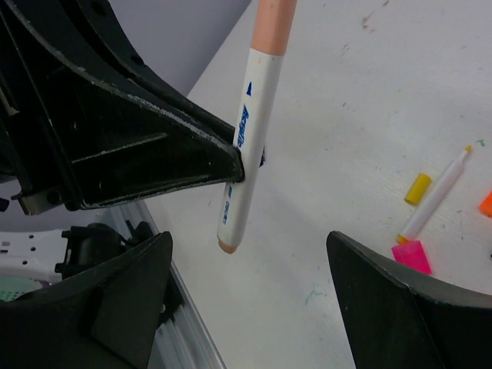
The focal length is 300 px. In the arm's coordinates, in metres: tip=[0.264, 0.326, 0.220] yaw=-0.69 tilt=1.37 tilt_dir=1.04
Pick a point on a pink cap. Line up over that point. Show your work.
Pink cap: at (409, 254)
Spot straight below the gripper: (249, 225)
Offset right in the image ~ 0.032 m
Offset up in the image ~ 0.016 m (as if seen from straight overhead; perspective puts the point's pixel below the landing spot)
Image right, in the arm's axes = (cos(yaw), sin(yaw)) = (cos(-0.69), sin(-0.69)) = (0.771, -0.637)
Image up, in the arm's axes = (-sin(yaw), cos(yaw)) = (0.637, 0.771)
Move = offset right * image right + offset up * image up = 0.032 * (0.771, -0.637) + 0.016 * (0.637, 0.771) = (0.035, -0.008) m
New position = tip + move = (0.264, 0.326) + (0.035, -0.008) = (0.299, 0.318) m
Distance to move = sqrt(0.035**2 + (-0.008)**2) = 0.036 m
Lined up before the move (within 0.02 m)? 0.036 >= 0.02, so no
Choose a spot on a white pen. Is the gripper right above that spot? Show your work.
White pen: at (275, 13)
Spot straight below the gripper: (249, 225)
Offset right in the image ~ 0.056 m
Offset up in the image ~ 0.045 m
Image right, in the arm's axes = (cos(yaw), sin(yaw)) = (cos(-0.69), sin(-0.69)) = (0.771, -0.637)
Image up, in the arm's axes = (-sin(yaw), cos(yaw)) = (0.637, 0.771)
Move = offset right * image right + offset up * image up = 0.056 * (0.771, -0.637) + 0.045 * (0.637, 0.771) = (0.072, -0.001) m
New position = tip + move = (0.264, 0.326) + (0.072, -0.001) = (0.336, 0.325) m
Distance to move = sqrt(0.072**2 + (-0.001)**2) = 0.072 m
Lined up (within 0.02 m)? 0.072 >= 0.02, so no
